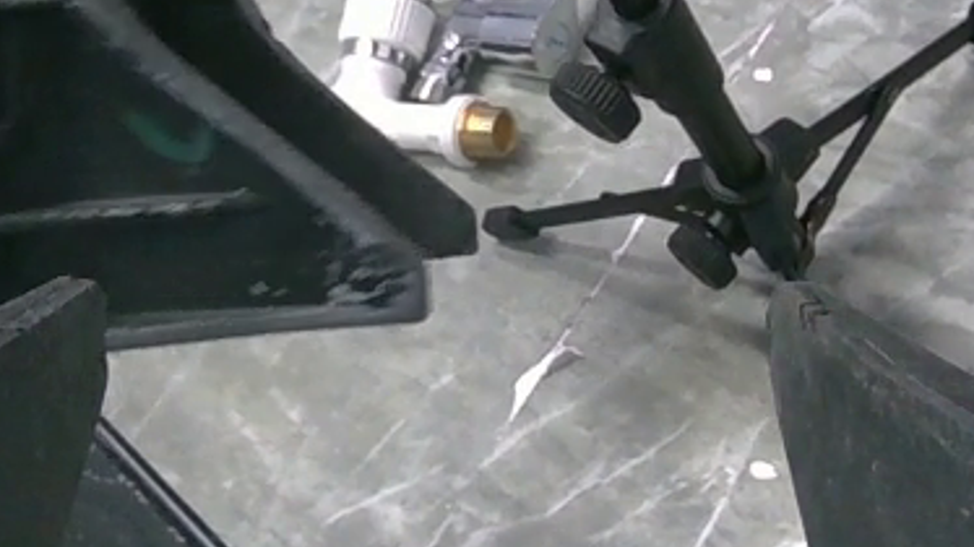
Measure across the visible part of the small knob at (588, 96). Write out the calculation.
True size: about 2.3 cm
Opposite edges: (555, 74), (635, 127)
Size in pixels = sqrt((635 - 555)^2 + (127 - 74)^2) = 96 px
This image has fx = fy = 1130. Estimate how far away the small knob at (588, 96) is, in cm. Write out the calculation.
Depth = focal length * true size / size in pixels = 1130 * 2.3 / 96 = 27.1 cm
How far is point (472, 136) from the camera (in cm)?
43.1
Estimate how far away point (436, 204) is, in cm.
29.4
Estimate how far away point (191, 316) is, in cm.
20.6
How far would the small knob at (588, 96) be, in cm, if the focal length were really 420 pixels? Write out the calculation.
Depth = focal length * true size / size in pixels = 420 * 2.3 / 96 = 10.1 cm
